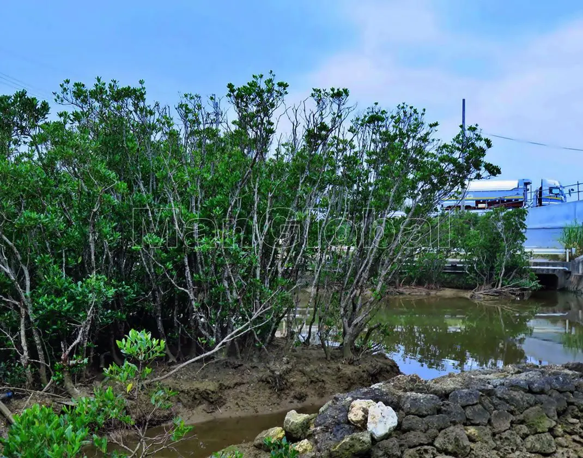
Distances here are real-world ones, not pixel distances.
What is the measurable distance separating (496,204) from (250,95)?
68.8 ft

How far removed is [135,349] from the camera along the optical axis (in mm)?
2779

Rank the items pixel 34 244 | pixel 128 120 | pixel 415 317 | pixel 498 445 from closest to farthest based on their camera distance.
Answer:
pixel 498 445
pixel 34 244
pixel 128 120
pixel 415 317

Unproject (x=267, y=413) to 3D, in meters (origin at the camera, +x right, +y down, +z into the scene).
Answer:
(-0.28, 2.11, 5.64)

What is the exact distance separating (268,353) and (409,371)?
2.32 meters

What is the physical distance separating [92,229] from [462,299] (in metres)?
12.9

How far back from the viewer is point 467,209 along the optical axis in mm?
22797

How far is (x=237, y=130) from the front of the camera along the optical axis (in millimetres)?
6664

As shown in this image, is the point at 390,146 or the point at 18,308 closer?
the point at 18,308

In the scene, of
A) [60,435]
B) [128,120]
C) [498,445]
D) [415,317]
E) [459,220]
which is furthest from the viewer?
[459,220]

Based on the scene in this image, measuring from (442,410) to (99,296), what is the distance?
3.50 meters

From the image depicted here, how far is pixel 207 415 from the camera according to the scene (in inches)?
215

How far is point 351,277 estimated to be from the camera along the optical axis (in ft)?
24.6

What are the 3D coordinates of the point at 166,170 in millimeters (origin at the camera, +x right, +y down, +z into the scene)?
(-1515, -709, 5961)

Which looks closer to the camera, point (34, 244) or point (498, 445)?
point (498, 445)

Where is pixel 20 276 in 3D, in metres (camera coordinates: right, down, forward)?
(-3.04, 0.53, 5.51)

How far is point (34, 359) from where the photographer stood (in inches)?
213

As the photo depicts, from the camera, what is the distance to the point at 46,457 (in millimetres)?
2096

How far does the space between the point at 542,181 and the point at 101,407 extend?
25.6 metres

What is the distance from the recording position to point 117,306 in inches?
243

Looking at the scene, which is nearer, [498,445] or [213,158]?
[498,445]

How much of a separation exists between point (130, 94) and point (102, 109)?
0.46m

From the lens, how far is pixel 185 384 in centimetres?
570
